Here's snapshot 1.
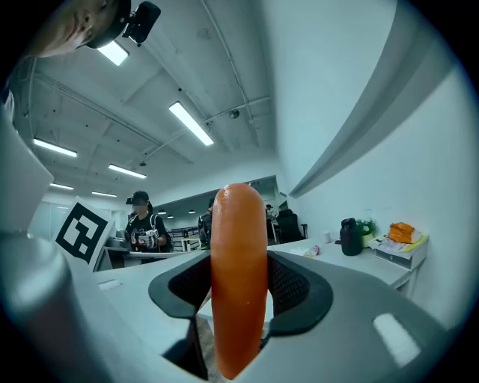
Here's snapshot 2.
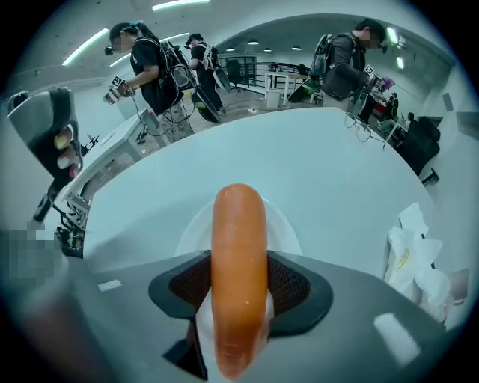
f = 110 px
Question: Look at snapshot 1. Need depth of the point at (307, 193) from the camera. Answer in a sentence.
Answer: The z-distance from the camera to the point at (307, 193) is 1.69 metres.

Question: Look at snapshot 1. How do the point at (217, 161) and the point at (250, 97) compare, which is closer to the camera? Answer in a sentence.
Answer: Of the point at (217, 161) and the point at (250, 97), the camera is closer to the point at (250, 97).

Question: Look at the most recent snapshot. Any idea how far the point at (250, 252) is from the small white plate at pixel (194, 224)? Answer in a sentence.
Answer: The straight-line distance between the point at (250, 252) and the small white plate at pixel (194, 224) is 0.10 metres.

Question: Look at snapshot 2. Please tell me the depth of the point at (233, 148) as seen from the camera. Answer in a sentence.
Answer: Measured from the camera, the point at (233, 148) is 0.21 metres away.

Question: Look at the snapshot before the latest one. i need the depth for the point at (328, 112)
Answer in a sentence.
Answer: The estimated depth of the point at (328, 112) from the camera is 0.52 metres.

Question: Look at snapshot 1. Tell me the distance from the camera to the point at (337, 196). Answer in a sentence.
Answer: Along the camera's viewing axis, the point at (337, 196) is 0.88 metres out.

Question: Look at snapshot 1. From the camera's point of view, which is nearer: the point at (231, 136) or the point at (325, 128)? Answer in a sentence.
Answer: Between the point at (325, 128) and the point at (231, 136), the nearer to the camera turns out to be the point at (325, 128).

